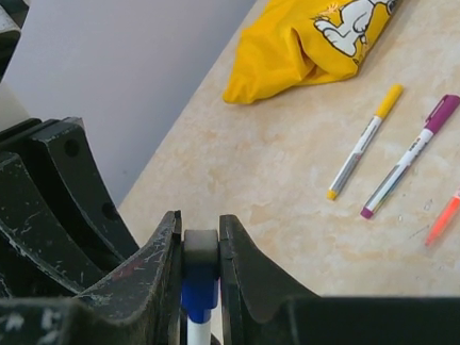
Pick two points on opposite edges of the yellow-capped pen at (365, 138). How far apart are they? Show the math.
True size ~ 14.1 cm
Edges: (328, 198), (399, 85)
Apparent size = sqrt((399 - 328)**2 + (198 - 85)**2) = 133 px
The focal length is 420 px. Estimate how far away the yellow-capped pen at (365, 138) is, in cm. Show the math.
Depth = focal length * true size / apparent size = 420 * 14.1 / 133 = 44.5 cm
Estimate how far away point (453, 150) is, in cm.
36.4
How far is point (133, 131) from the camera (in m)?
0.790
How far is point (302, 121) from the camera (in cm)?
52.3
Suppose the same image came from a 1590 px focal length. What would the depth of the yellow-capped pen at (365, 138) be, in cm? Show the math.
Depth = focal length * true size / apparent size = 1590 * 14.1 / 133 = 168.6 cm
